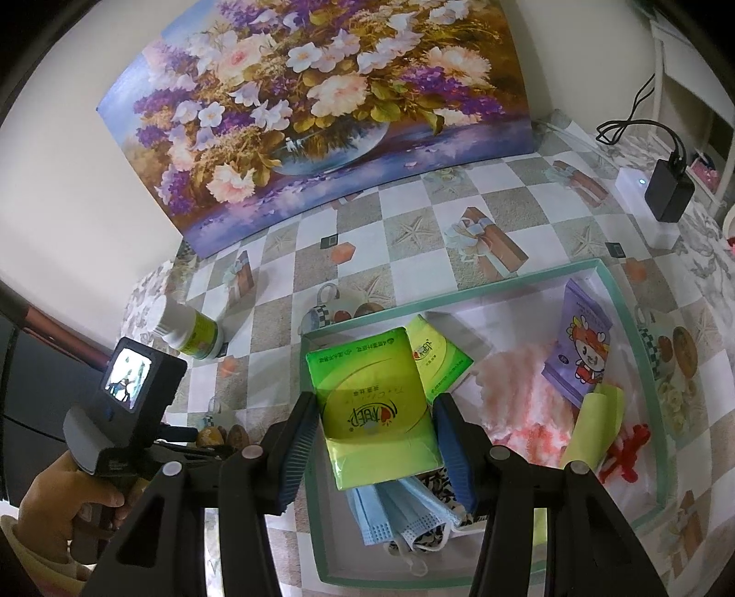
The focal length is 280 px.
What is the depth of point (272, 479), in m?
0.067
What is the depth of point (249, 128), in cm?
28.7
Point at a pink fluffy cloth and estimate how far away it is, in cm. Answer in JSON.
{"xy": [524, 415], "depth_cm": 16.1}
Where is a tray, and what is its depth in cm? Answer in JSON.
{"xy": [509, 313], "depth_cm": 22.9}
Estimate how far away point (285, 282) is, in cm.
34.5
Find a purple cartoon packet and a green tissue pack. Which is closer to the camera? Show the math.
Purple cartoon packet: at (575, 363), depth ~ 15.3 cm
Green tissue pack: at (376, 417), depth ~ 11.0 cm
Comparison: 11.0 < 15.3
Closer: green tissue pack
